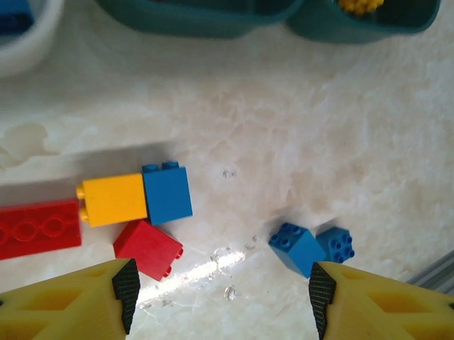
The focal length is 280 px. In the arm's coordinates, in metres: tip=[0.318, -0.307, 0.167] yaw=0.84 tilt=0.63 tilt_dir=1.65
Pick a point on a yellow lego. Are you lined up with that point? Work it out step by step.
Yellow lego: pixel (114, 200)
Going straight down, the gripper lands at: (149, 217)
Error right in the image ~ -0.024 m
Error up in the image ~ 0.013 m
Image right, in the arm's axes = (cos(yaw), sin(yaw)) = (cos(0.84), sin(0.84)) = (0.667, 0.745)
Image up, in the arm's axes = (-sin(yaw), cos(yaw)) = (-0.745, 0.667)
Move = error right * image right + error up * image up = -0.024 * (0.667, 0.745) + 0.013 * (-0.745, 0.667) = (-0.026, -0.009) m
Goal = tip + move = (0.318, -0.307) + (-0.026, -0.009) = (0.292, -0.316) m
Length of the move = sqrt((-0.026)**2 + (-0.009)**2) = 0.028 m
Lined up (within 0.02 m)? 0.028 >= 0.02, so no
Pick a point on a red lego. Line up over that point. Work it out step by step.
Red lego: pixel (33, 228)
Going straight down, the gripper lands at: (149, 217)
Error right in the image ~ -0.072 m
Error up in the image ~ -0.005 m
Image right, in the arm's axes = (cos(yaw), sin(yaw)) = (cos(0.84), sin(0.84)) = (0.667, 0.745)
Image up, in the arm's axes = (-sin(yaw), cos(yaw)) = (-0.745, 0.667)
Move = error right * image right + error up * image up = -0.072 * (0.667, 0.745) + (-0.005) * (-0.745, 0.667) = (-0.044, -0.057) m
Goal = tip + move = (0.318, -0.307) + (-0.044, -0.057) = (0.274, -0.364) m
Length of the move = sqrt((-0.044)**2 + (-0.057)**2) = 0.072 m
Lined up already (within 0.02 m)? 0.072 >= 0.02, so no
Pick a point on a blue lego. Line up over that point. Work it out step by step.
Blue lego: pixel (294, 244)
Going straight down, the gripper lands at: (149, 217)
Error right in the image ~ 0.131 m
Error up in the image ~ -0.035 m
Image right, in the arm's axes = (cos(yaw), sin(yaw)) = (cos(0.84), sin(0.84)) = (0.667, 0.745)
Image up, in the arm's axes = (-sin(yaw), cos(yaw)) = (-0.745, 0.667)
Move = error right * image right + error up * image up = 0.131 * (0.667, 0.745) + (-0.035) * (-0.745, 0.667) = (0.113, 0.074) m
Goal = tip + move = (0.318, -0.307) + (0.113, 0.074) = (0.431, -0.233) m
Length of the move = sqrt(0.113**2 + 0.074**2) = 0.135 m
Lined up already (within 0.02 m)? 0.135 >= 0.02, so no
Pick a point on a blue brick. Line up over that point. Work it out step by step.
Blue brick: pixel (336, 240)
Going straight down, the gripper lands at: (149, 217)
Error right in the image ~ 0.197 m
Error up in the image ~ -0.041 m
Image right, in the arm's axes = (cos(yaw), sin(yaw)) = (cos(0.84), sin(0.84)) = (0.667, 0.745)
Image up, in the arm's axes = (-sin(yaw), cos(yaw)) = (-0.745, 0.667)
Move = error right * image right + error up * image up = 0.197 * (0.667, 0.745) + (-0.041) * (-0.745, 0.667) = (0.162, 0.119) m
Goal = tip + move = (0.318, -0.307) + (0.162, 0.119) = (0.480, -0.188) m
Length of the move = sqrt(0.162**2 + 0.119**2) = 0.201 m
Lined up already (within 0.02 m)? 0.201 >= 0.02, so no
